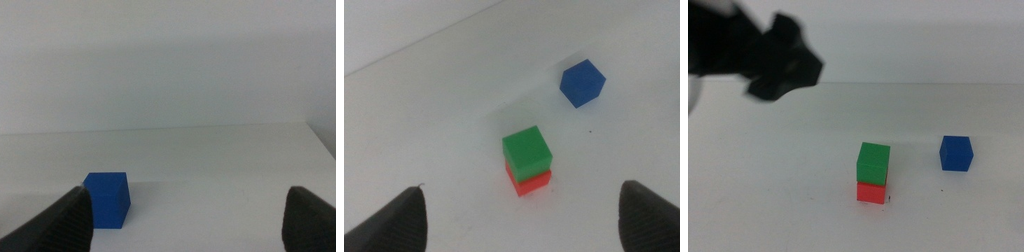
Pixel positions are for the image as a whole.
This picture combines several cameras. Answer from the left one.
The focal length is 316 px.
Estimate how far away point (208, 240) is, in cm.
36.0
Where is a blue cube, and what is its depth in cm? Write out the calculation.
Location: (108, 199)
Endpoints: (103, 172), (113, 228)
Size in pixels = √((113 - 103)² + (228 - 172)²) = 57 px
Physical size ≈ 7.1 cm
Distance from the camera = focal length · physical size / size in pixels = 316 · 7.1 / 57 = 39.4 cm
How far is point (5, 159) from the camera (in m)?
0.586
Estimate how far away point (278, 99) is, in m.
0.619
